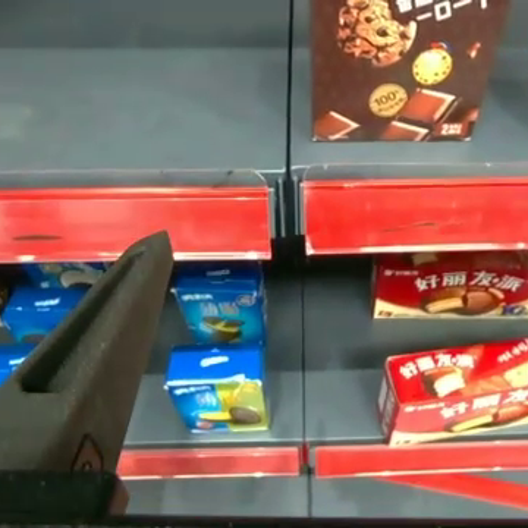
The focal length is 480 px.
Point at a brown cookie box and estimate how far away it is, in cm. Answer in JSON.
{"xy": [404, 52], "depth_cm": 23.4}
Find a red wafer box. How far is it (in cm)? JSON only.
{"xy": [481, 387], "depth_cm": 50.0}
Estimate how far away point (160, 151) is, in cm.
26.7
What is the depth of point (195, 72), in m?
0.320
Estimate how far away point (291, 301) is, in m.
0.679
